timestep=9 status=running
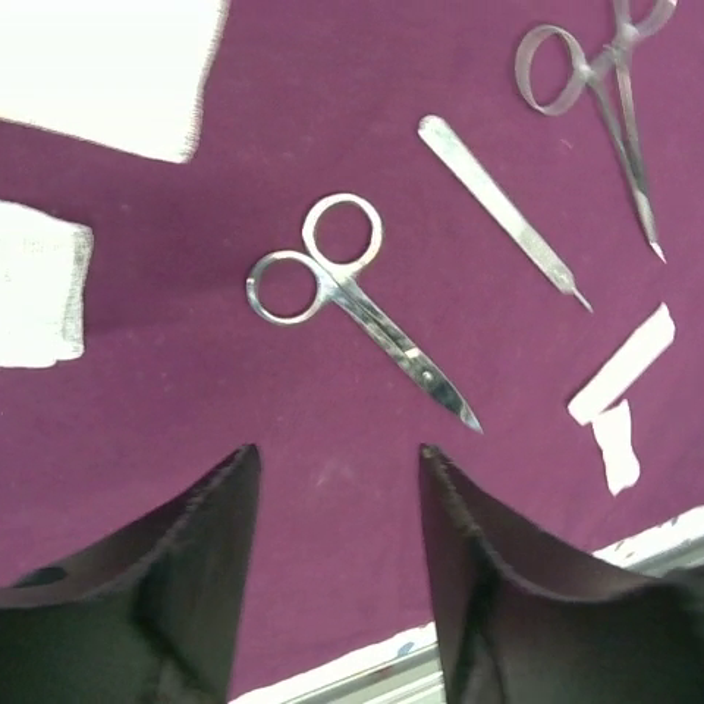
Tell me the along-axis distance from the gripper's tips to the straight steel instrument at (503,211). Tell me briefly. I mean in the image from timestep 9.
About 10.1 centimetres, forward only.

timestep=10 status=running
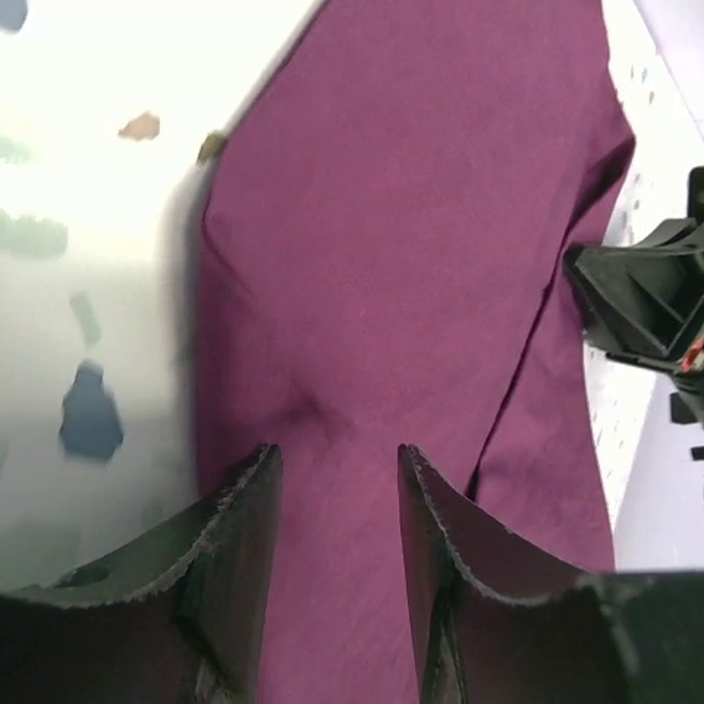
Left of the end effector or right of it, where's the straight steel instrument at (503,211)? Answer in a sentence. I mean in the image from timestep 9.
For the straight steel instrument at (503,211), it's right.

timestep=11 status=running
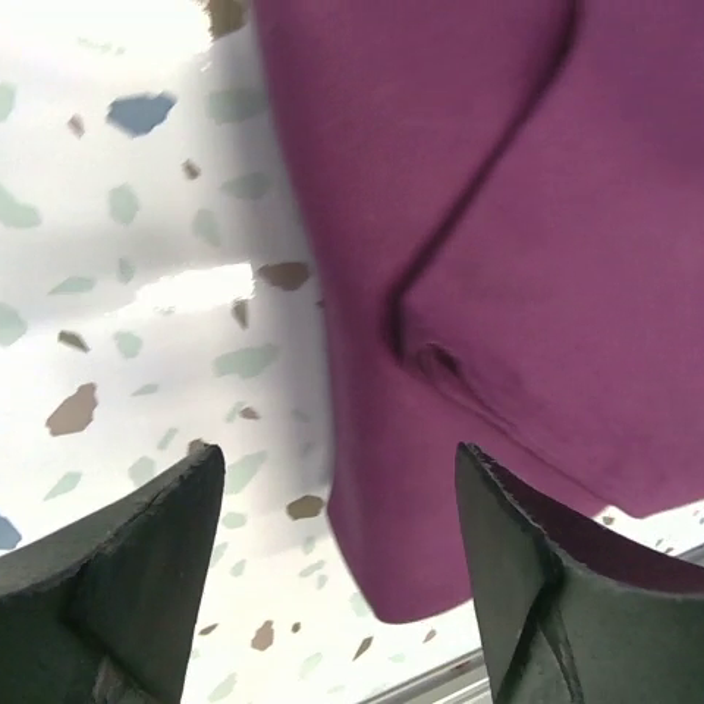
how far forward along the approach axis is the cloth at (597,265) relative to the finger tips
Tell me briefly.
8.8 centimetres in the pointing direction.

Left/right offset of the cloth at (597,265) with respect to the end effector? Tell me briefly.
Probably 9.4 centimetres right.

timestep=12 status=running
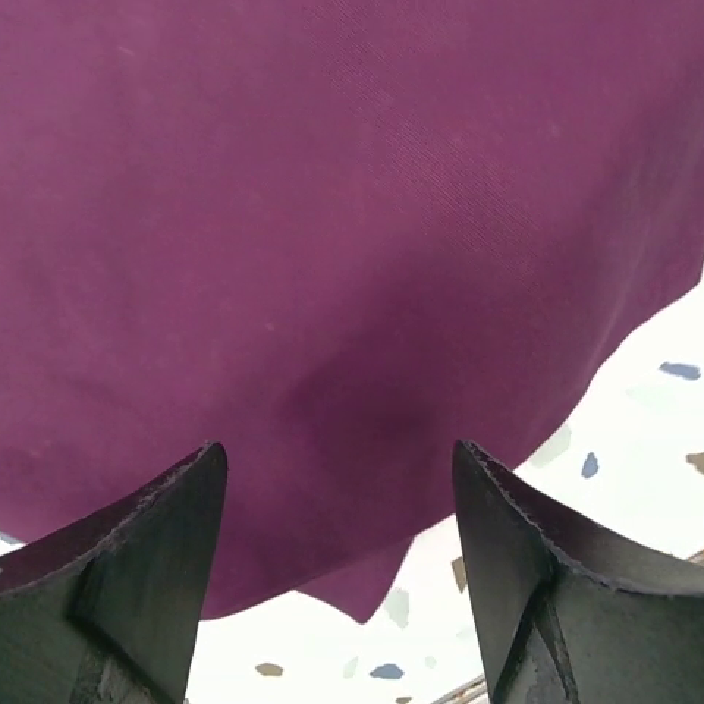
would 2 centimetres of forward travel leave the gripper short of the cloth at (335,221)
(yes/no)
Yes.

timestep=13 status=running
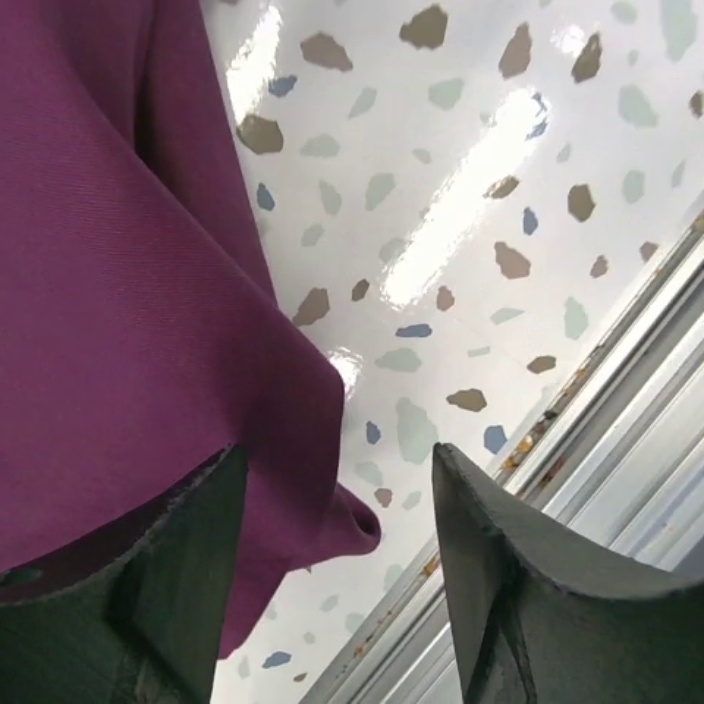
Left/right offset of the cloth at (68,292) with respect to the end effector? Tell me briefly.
Estimate: 7.8 centimetres left.

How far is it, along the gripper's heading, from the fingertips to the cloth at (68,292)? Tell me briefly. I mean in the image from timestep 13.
4.1 centimetres forward.

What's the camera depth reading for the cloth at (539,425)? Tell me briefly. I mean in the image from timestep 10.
Looks like 31.3 centimetres.

